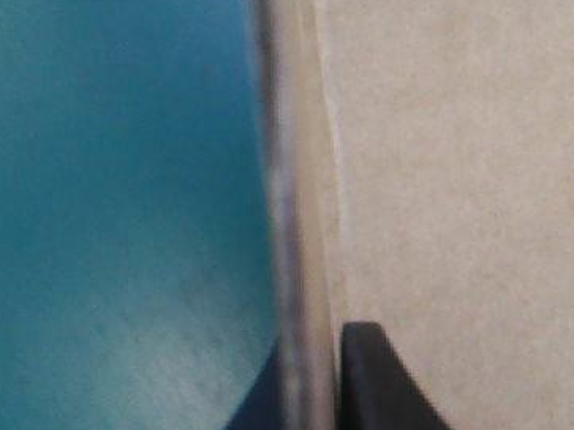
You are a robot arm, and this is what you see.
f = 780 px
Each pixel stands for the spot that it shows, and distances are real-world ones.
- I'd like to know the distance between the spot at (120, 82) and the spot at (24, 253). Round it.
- about 7 cm
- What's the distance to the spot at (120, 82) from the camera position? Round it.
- about 27 cm
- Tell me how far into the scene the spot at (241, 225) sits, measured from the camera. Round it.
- about 27 cm
